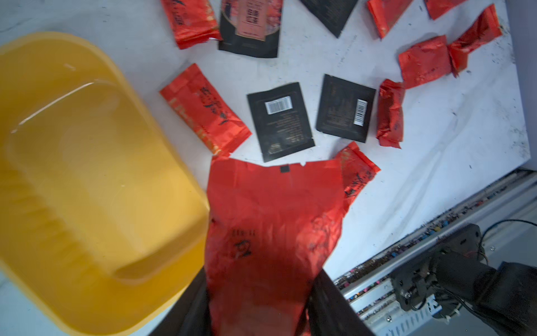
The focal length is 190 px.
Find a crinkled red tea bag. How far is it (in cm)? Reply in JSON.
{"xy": [191, 95], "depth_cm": 22.8}
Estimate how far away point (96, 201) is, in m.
0.219
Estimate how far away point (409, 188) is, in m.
0.324
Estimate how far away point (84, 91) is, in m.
0.210
